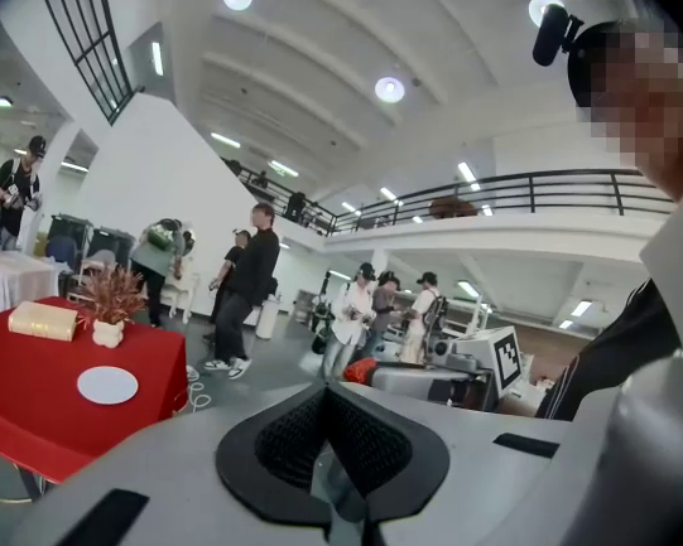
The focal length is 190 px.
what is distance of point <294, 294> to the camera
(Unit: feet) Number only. 17.5
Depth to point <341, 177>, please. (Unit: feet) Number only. 18.8
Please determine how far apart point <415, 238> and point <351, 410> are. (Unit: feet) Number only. 12.1
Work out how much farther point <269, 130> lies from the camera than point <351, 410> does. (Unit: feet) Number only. 16.0
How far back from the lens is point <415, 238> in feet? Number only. 11.3
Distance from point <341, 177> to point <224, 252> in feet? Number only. 14.3
